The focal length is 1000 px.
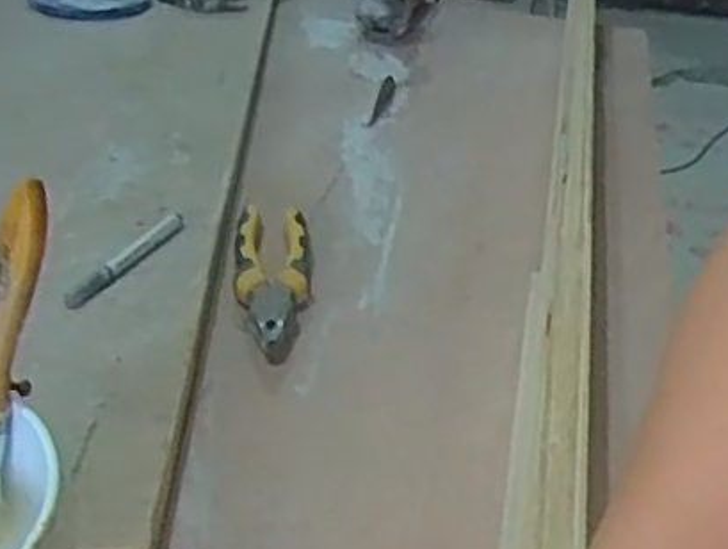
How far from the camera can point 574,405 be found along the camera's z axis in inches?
21.51

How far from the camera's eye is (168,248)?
719mm

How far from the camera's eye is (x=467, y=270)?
0.80m

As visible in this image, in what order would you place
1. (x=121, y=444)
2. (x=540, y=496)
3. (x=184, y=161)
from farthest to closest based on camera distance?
(x=184, y=161), (x=121, y=444), (x=540, y=496)

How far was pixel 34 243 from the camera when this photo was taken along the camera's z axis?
1.149 ft

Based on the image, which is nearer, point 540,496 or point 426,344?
point 540,496

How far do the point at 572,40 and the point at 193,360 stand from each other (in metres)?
0.76

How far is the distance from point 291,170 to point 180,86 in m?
0.14

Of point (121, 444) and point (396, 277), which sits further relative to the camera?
point (396, 277)

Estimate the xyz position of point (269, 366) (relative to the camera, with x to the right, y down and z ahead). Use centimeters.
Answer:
(-6.3, 6.1, 66.3)

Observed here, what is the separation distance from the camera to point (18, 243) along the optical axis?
350 millimetres

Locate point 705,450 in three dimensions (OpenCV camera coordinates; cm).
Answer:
(10.5, 5.4, 31.2)

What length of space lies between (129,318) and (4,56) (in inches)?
20.28

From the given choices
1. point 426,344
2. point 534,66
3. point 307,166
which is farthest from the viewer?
point 534,66

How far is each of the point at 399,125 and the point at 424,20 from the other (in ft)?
1.07

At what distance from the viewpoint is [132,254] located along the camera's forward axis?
70.2cm

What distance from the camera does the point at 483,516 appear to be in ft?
1.91

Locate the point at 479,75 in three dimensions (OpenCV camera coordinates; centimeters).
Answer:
(13.8, -23.7, 119.3)

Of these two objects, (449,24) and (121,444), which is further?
(449,24)

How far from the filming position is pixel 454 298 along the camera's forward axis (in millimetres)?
763

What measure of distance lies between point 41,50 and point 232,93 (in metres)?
0.23

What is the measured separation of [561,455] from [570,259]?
8.23 inches

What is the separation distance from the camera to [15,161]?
0.88 meters
